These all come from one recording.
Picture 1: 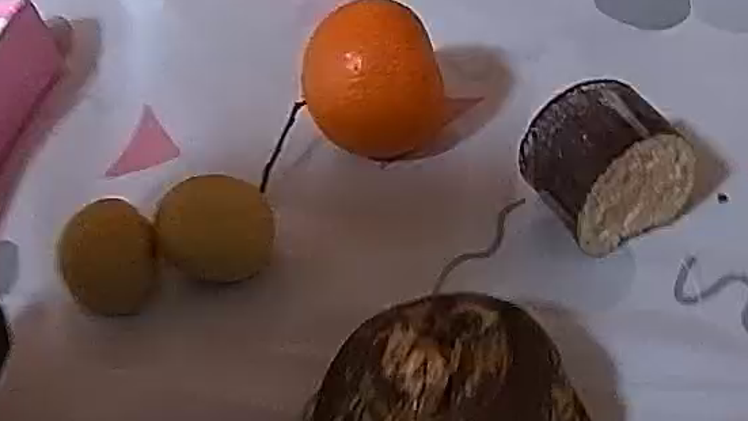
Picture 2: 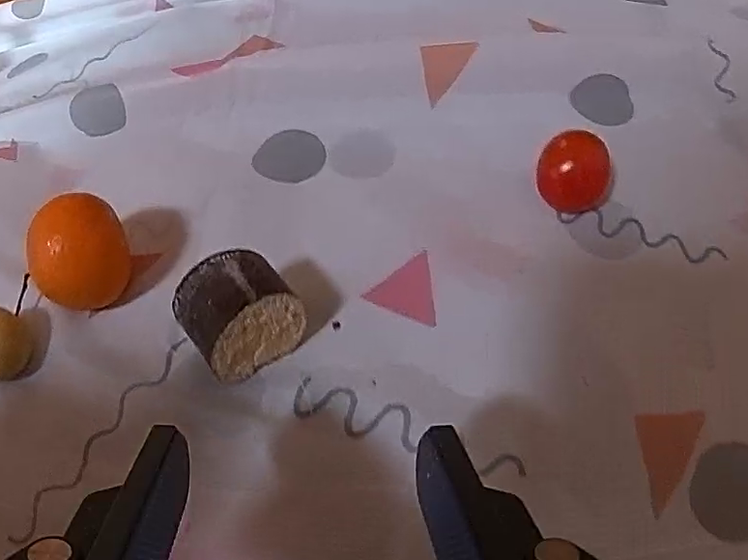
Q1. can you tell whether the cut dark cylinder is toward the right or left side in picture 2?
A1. left

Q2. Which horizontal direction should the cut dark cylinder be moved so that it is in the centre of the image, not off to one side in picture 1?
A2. left

